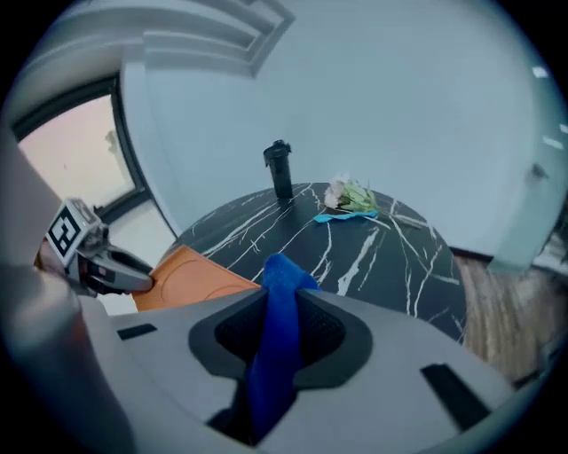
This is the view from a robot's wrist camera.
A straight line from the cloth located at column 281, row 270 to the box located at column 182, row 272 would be 18.1 centimeters long.
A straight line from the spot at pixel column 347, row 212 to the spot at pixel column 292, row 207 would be 18.1 centimeters long.
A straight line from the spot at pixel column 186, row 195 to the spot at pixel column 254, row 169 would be 42.6 centimeters long.
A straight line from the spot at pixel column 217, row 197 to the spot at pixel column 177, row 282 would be 68.6 centimeters long.
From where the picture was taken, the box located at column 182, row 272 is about 17.9 centimeters away.
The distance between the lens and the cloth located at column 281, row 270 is 10.7 centimeters.
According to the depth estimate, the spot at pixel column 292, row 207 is 45.5 centimeters from the camera.
